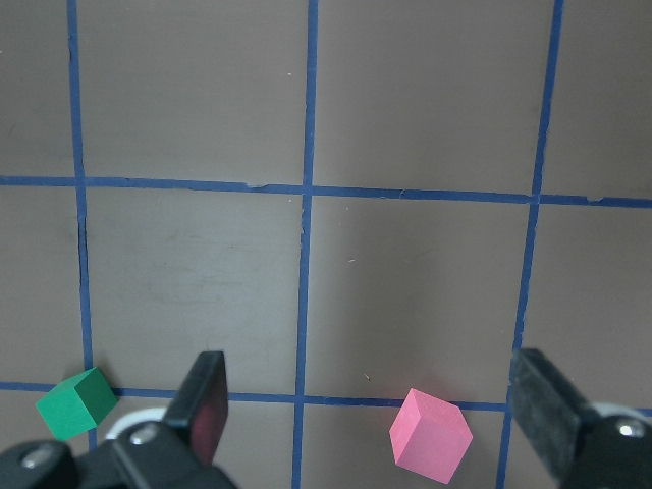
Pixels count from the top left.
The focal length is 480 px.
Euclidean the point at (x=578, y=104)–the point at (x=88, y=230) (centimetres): 52.6
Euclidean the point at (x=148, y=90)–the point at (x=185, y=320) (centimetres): 24.5
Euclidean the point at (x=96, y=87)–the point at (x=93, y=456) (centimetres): 47.1
